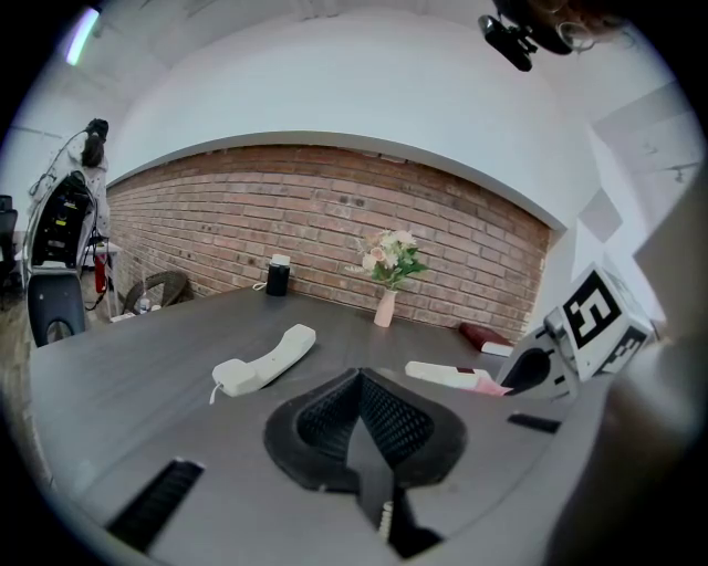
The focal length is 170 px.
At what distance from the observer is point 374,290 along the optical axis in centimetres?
71.4

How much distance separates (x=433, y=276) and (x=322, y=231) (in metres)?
0.520

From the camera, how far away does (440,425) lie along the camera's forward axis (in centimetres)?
4.7

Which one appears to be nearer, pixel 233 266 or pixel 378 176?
pixel 378 176

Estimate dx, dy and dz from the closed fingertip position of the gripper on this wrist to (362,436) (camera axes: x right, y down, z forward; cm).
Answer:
(0.0, 13.6, 5.4)

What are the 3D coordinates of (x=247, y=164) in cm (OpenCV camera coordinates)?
(-57.3, -63.2, 67.7)

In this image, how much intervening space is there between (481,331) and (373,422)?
29.74 inches

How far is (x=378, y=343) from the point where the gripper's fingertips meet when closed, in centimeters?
35.1

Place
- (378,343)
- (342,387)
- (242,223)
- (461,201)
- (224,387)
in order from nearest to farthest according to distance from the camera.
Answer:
(342,387)
(224,387)
(378,343)
(461,201)
(242,223)

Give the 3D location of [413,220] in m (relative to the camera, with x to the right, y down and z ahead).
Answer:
(0.244, -0.269, 0.666)

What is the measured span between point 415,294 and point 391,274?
0.899 feet

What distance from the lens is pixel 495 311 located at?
686 mm

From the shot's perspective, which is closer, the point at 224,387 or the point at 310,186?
the point at 224,387

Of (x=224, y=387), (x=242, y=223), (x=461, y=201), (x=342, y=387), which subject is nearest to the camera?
(x=342, y=387)

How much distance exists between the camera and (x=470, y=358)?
0.437 m

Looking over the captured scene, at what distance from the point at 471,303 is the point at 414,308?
0.287 meters

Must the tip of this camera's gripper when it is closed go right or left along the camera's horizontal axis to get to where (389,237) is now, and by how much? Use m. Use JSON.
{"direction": "right", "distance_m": 0.090}

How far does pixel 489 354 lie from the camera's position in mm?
488

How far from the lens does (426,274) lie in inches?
27.19

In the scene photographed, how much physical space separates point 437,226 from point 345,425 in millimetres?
759

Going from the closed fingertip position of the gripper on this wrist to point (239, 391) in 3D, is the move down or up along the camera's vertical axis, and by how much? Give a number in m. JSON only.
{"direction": "down", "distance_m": 0.074}

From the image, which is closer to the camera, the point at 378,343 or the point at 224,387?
the point at 224,387

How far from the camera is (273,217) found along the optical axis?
0.705m

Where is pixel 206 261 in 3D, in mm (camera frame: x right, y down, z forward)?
(-847, -126, 756)

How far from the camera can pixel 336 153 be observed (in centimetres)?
64.6

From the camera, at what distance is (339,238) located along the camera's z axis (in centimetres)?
69.8

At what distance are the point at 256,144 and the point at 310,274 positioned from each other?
0.725 m
